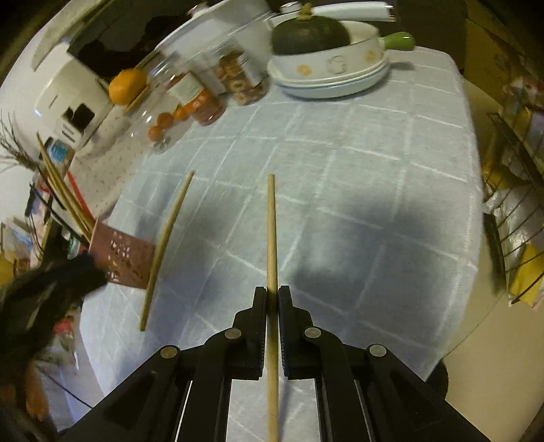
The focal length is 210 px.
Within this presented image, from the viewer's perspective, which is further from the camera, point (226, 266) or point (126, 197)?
point (126, 197)

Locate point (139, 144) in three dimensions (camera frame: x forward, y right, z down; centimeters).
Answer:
(52.0, -42.8, -30.2)

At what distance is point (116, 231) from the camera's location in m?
0.208

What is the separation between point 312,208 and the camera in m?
0.182

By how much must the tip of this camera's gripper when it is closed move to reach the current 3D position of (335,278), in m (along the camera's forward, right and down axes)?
(0.026, 0.047, -0.006)

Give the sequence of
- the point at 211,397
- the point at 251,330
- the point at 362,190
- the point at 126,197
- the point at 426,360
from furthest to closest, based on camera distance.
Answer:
the point at 126,197, the point at 362,190, the point at 426,360, the point at 251,330, the point at 211,397

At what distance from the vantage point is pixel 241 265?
0.638 feet

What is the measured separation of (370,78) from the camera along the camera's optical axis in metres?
0.170

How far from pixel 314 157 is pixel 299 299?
13.8 centimetres

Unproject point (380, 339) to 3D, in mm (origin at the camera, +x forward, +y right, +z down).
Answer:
(125, 78, 73)

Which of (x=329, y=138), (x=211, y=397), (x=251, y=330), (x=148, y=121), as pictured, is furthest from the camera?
(x=148, y=121)

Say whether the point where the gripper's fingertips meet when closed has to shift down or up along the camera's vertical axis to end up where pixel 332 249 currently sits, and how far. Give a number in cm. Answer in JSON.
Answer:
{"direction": "up", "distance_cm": 2.8}

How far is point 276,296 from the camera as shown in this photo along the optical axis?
4.50 inches

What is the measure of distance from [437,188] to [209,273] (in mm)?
233

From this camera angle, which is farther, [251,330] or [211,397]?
[251,330]

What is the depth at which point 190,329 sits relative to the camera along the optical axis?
19.5 centimetres

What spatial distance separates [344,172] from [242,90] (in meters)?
0.216

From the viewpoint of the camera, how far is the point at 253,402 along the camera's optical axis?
0.144 metres

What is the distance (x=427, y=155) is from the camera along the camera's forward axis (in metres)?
0.146

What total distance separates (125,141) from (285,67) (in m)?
0.583

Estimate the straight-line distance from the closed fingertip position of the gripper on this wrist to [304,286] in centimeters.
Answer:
4.2

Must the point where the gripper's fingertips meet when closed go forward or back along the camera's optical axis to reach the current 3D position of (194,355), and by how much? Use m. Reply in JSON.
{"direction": "back", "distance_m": 0.061}

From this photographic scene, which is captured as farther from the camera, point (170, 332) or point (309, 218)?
point (170, 332)

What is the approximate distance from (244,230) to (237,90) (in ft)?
0.748

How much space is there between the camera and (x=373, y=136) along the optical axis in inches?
6.94

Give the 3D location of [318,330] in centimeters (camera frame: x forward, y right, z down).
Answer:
(7.9, 1.8, 3.8)

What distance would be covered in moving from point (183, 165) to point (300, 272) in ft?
0.841
